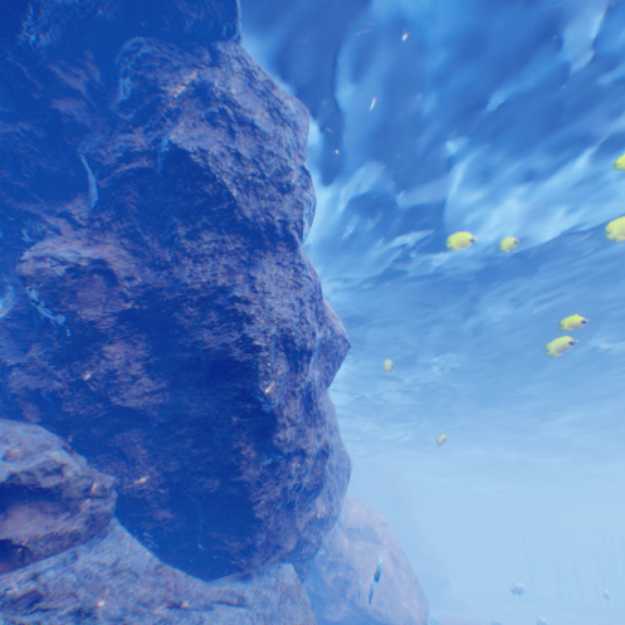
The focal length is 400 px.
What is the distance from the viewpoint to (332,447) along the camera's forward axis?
11397 millimetres

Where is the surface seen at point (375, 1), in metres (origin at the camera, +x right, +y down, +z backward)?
(1.14, -5.55, -7.46)

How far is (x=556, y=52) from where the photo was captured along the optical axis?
312 inches

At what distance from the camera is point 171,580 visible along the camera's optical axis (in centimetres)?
546

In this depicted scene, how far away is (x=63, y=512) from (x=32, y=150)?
576 cm

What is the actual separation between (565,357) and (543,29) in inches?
620

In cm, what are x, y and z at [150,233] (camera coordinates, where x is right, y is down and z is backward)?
(-279, -135, -708)

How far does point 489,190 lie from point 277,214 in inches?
260

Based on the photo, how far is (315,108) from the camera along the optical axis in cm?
927

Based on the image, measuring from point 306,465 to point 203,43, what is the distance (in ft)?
25.7

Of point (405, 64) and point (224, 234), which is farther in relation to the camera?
point (405, 64)

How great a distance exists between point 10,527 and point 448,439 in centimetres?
3340

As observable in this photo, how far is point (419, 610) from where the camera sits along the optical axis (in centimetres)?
1397

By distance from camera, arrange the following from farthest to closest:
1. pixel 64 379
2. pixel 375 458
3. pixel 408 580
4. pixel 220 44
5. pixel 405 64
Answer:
pixel 375 458 → pixel 408 580 → pixel 405 64 → pixel 220 44 → pixel 64 379

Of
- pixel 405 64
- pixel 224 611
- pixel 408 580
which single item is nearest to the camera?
pixel 224 611

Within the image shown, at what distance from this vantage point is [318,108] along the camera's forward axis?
30.4 feet

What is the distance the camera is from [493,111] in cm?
900

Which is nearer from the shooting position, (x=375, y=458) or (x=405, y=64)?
(x=405, y=64)

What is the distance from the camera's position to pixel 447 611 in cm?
3133

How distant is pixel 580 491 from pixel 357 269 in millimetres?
58360

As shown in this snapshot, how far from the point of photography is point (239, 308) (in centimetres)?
662

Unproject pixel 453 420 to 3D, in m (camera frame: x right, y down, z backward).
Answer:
(10.35, 7.98, -28.91)

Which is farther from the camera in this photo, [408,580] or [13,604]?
[408,580]
